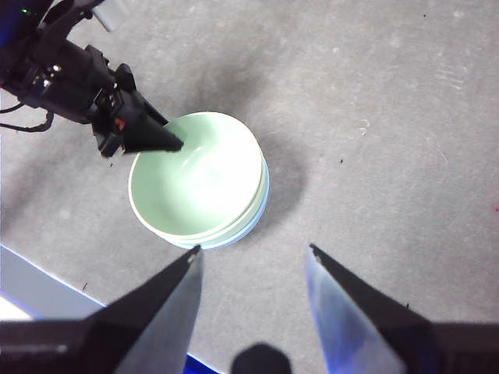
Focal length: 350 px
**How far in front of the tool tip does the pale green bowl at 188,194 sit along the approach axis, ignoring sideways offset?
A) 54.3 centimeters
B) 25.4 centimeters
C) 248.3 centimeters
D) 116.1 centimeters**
B) 25.4 centimeters

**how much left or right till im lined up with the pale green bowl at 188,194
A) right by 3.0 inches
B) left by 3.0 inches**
B) left by 3.0 inches

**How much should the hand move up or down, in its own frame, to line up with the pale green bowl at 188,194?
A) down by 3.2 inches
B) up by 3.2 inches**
A) down by 3.2 inches

